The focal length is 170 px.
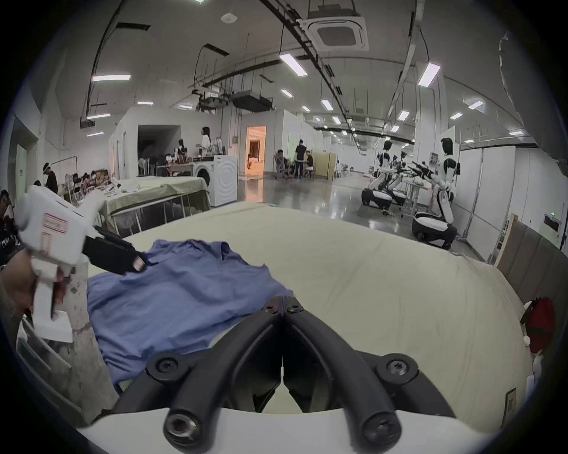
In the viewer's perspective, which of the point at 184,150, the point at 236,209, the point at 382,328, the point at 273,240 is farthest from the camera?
the point at 184,150

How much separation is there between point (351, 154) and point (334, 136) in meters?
1.126

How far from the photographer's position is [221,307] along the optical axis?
34.6cm

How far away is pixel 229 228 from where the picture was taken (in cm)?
78.0

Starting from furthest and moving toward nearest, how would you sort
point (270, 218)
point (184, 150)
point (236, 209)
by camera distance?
point (184, 150) → point (236, 209) → point (270, 218)

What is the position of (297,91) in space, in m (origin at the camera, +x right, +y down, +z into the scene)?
(0.596, -6.179, 5.995)

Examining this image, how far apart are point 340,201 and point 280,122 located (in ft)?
15.176

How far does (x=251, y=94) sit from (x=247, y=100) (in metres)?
0.357

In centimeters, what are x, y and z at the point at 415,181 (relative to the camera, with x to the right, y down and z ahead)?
(283.5, -97.7, 280.3)

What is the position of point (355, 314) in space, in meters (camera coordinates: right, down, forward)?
(0.177, 0.214, 0.355)

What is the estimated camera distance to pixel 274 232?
778mm

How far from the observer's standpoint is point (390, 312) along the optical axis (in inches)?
13.68

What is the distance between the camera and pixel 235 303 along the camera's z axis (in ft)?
1.194

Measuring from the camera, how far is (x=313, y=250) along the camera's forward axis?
63.9 cm

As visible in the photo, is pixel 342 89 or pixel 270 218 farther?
pixel 342 89

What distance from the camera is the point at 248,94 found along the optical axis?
483.8cm

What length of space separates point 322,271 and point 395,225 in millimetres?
2621

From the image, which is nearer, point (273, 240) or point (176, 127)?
point (273, 240)

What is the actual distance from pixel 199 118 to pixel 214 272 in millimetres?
7739

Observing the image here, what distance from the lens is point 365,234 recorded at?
82.3cm

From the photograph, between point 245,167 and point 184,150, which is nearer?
point 184,150

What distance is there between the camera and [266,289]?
40.6cm

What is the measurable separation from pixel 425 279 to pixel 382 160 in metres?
3.359
